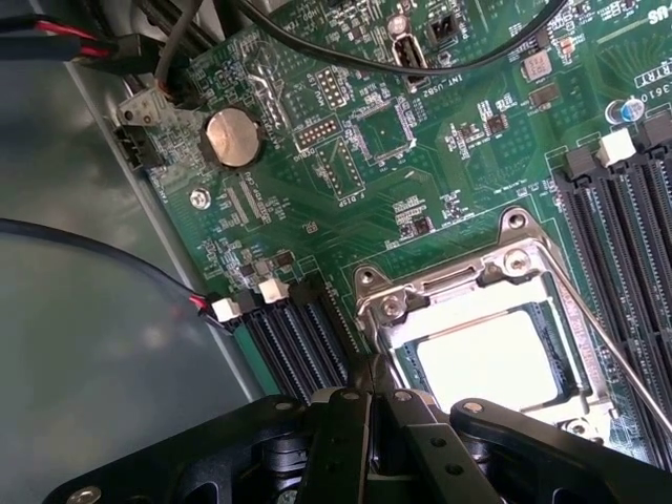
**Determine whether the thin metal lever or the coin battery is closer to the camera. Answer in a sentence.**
The thin metal lever is closer.

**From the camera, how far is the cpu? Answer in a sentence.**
That's 15.0 cm.

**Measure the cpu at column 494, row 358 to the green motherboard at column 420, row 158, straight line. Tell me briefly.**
7.7 cm or so.

